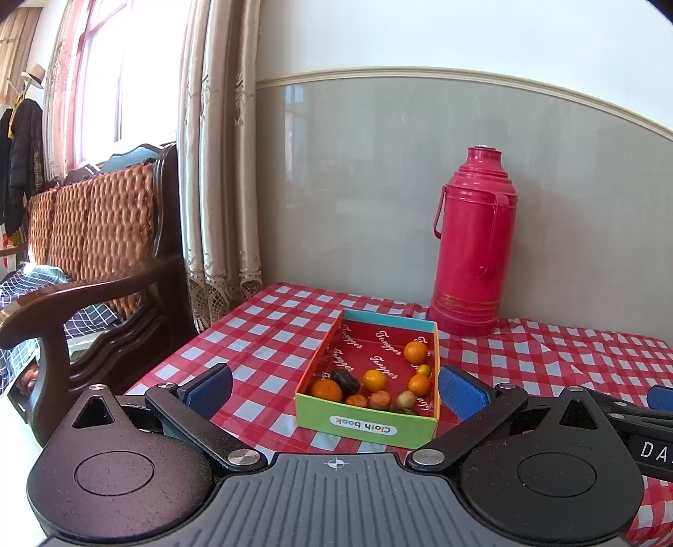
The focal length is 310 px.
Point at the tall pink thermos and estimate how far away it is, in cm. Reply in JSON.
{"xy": [473, 244], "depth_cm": 51.0}
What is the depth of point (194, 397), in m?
0.099
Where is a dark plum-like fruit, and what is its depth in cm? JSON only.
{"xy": [345, 381], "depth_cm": 39.6}
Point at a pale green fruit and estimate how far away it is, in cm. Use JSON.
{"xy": [406, 398], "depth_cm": 38.4}
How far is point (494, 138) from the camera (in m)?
0.560
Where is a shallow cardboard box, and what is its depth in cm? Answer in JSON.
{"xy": [366, 425], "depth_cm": 33.0}
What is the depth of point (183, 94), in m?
0.623
